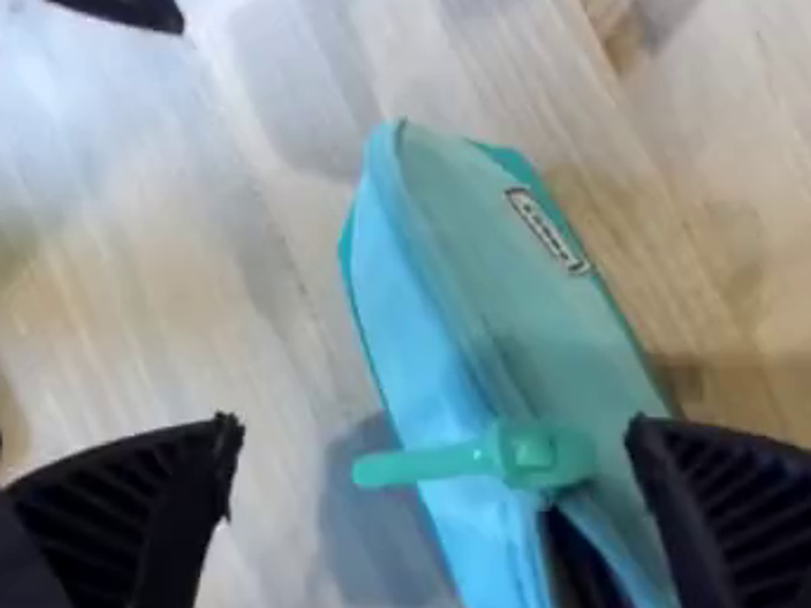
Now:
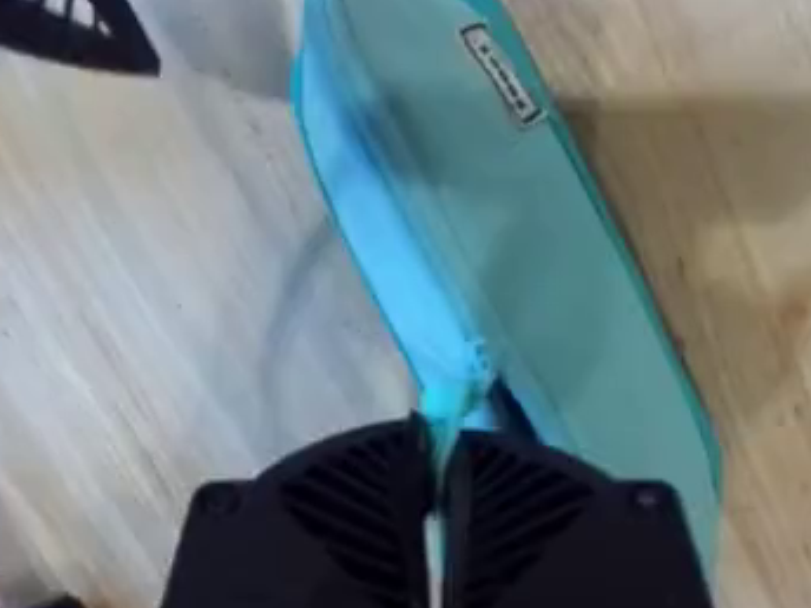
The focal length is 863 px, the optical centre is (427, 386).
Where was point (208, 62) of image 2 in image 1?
[264, 230]
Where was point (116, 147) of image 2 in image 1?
[173, 304]
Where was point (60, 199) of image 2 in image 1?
[115, 350]
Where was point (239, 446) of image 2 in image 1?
[258, 605]
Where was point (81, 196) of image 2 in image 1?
[135, 348]
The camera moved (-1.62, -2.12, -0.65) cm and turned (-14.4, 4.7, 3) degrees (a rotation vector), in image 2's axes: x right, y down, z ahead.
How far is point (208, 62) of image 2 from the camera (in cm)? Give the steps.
Match in image 1: (264, 230)
Lens distortion: small
Corrected for the turn = (264, 230) rotated by (14.4, -4.7, -3) degrees = (157, -4)
Disparity in y = -4 - 62 = -66 px
Pixels from centre = -4 - 386 = -390 px
Depth = (focal length · move down - pixels from centre · move ahead) / disparity = (863 · (-2.12) - (-390) · (-0.65)) / (-66) = (-1829.56 - 253.5) / (-66) = -2083.06 / (-66) = 31.6 cm
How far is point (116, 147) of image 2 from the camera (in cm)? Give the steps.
Match in image 1: (173, 304)
Lens distortion: small
Corrected for the turn = (173, 304) rotated by (14.4, -4.7, -3) degrees = (66, 86)
Disparity in y = 86 - 147 = -61 px
Pixels from centre = 86 - 386 = -300 px
Depth = (focal length · move down - pixels from centre · move ahead) / disparity = (863 · (-2.12) - (-300) · (-0.65)) / (-61) = (-1829.56 - 195) / (-61) = -2024.56 / (-61) = 33.2 cm
